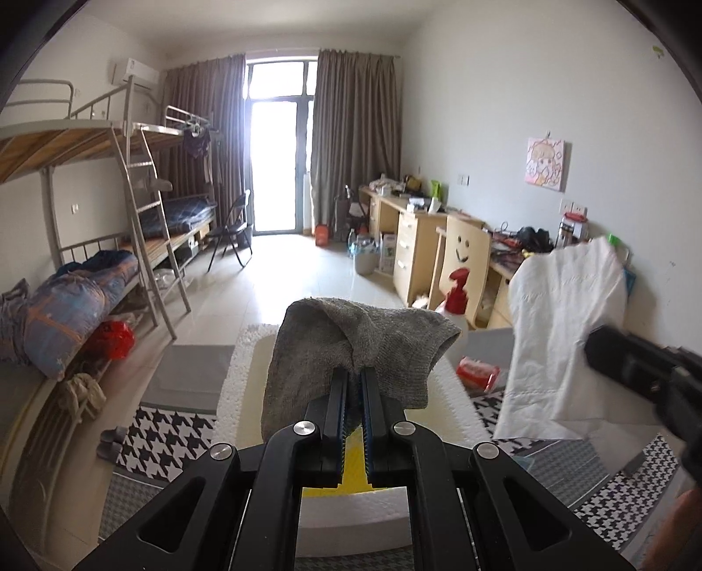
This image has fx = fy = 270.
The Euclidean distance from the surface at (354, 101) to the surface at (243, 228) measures 2.21 m.
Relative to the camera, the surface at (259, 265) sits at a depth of 2.75 m.
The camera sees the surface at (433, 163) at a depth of 2.43 m.
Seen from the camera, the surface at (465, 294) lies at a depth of 0.30 m.
